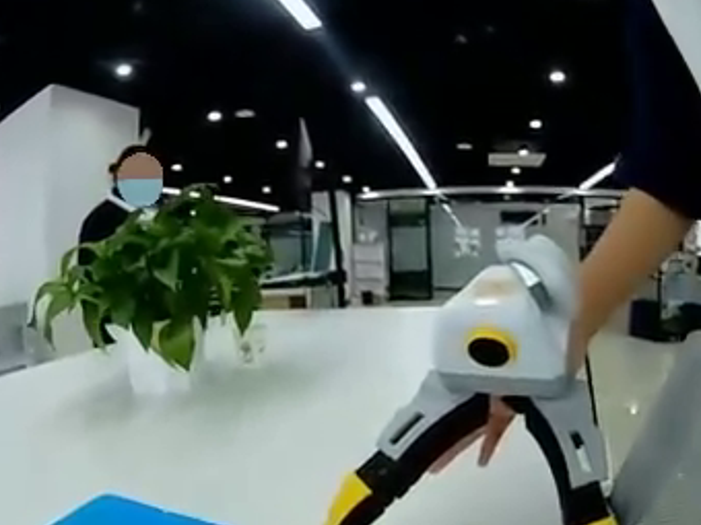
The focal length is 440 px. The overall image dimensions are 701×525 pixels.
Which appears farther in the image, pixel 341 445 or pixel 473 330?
pixel 341 445

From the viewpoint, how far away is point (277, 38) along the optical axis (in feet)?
10.847

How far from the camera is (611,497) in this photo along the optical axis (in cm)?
29.1

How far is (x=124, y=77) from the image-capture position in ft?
10.829

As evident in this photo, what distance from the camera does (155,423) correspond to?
0.523 metres

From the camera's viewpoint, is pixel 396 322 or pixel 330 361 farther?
pixel 396 322

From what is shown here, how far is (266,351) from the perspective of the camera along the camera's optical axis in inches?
38.99

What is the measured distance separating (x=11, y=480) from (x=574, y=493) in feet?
1.703

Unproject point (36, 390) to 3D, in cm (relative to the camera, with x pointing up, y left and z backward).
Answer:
(-22.9, 64.5, -69.1)

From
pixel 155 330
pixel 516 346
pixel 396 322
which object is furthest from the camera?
pixel 396 322

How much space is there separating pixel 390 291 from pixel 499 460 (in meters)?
5.704

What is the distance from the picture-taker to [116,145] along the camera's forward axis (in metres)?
3.353

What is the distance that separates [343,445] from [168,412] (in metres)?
0.286

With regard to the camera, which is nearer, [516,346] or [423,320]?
[516,346]

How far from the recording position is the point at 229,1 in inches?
107.25

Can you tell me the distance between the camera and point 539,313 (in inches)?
8.10

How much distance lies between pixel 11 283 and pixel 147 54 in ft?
7.152

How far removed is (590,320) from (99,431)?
0.579m

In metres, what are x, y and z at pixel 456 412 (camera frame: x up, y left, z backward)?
(-0.087, -0.064, -0.242)

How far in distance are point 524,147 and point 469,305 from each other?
6.058m

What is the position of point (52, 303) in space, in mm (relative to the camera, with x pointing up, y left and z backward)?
(-41, 439, -535)

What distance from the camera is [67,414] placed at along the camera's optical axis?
545 millimetres

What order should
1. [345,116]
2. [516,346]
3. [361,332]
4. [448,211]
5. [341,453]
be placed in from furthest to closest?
1. [448,211]
2. [345,116]
3. [361,332]
4. [341,453]
5. [516,346]
